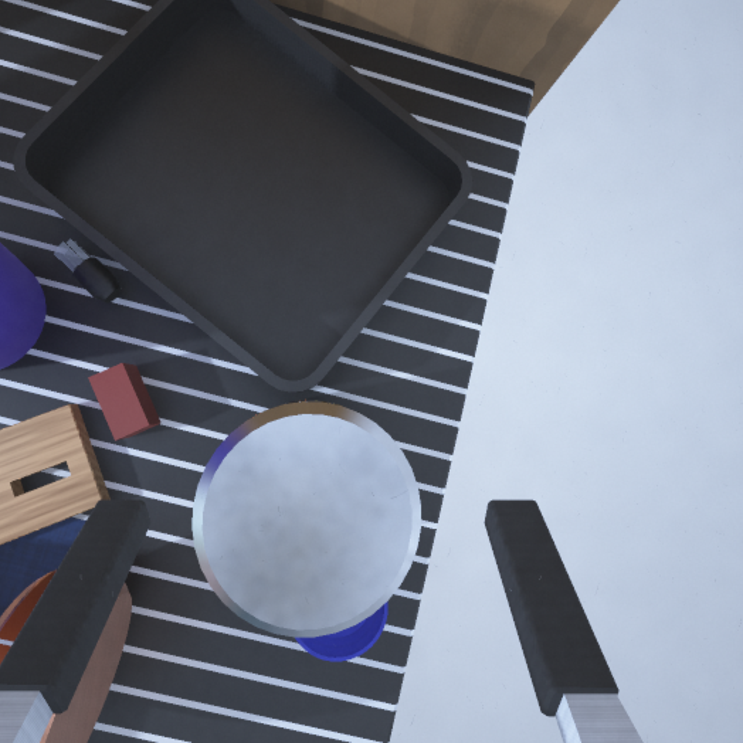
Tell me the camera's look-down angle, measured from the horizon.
82 degrees
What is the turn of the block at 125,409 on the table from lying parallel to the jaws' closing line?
65 degrees
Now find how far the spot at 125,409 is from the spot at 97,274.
7.2 cm
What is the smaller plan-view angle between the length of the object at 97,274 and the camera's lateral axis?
44 degrees
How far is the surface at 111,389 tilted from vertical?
90 degrees
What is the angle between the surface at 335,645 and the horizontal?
56 degrees
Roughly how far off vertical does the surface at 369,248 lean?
90 degrees
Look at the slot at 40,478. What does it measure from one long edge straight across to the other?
0.8 cm
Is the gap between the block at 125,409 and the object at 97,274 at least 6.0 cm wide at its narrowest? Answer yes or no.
no
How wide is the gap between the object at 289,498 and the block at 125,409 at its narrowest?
4.5 cm
